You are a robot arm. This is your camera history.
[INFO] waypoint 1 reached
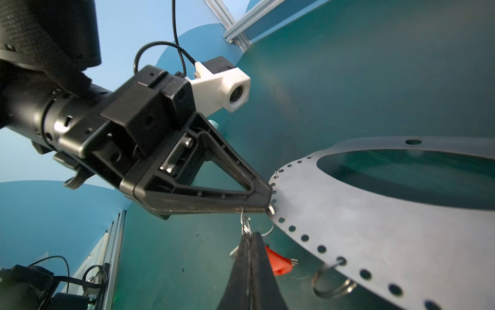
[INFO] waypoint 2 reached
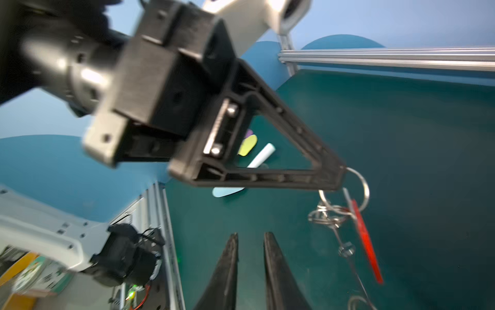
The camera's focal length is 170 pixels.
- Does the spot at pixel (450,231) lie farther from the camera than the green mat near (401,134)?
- no
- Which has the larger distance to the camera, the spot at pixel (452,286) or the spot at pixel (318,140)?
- the spot at pixel (452,286)
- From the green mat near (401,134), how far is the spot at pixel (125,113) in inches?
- 18.6 in
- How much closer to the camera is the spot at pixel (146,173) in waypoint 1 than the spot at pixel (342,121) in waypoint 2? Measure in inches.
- 14.0 in
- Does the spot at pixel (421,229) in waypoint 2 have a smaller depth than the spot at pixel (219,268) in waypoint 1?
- no
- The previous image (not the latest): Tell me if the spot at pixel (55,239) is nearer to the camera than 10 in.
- no
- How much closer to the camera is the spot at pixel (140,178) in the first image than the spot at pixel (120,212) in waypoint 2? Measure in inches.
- 21.5 in
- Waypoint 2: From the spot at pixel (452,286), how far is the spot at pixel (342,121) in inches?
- 13.0 in
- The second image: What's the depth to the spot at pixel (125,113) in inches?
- 2.4 in
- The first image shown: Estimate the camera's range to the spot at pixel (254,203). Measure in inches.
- 4.8 in
